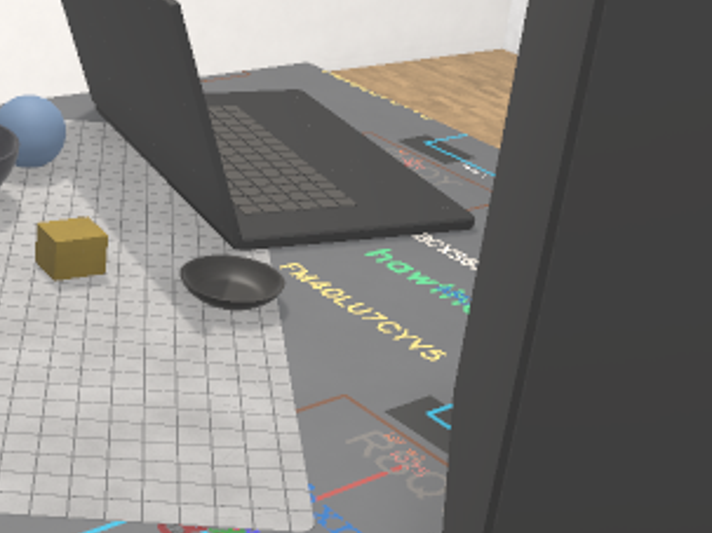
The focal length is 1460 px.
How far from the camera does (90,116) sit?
1460mm

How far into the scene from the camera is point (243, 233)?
1.22 m

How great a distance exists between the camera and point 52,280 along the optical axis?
1113 millimetres

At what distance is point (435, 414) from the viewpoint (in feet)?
3.33

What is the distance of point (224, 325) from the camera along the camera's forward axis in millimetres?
1087

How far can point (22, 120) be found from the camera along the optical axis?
1.27m

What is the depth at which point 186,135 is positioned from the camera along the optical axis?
1.20m

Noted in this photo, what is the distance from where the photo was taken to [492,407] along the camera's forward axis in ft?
2.16
